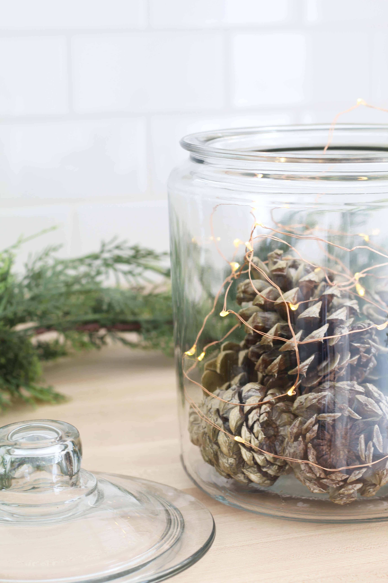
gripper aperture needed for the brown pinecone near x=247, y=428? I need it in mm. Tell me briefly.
Close to 63 mm.

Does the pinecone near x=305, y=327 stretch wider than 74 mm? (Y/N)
Y.

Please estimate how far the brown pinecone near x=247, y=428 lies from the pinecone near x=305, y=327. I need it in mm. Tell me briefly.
Just about 66 mm.

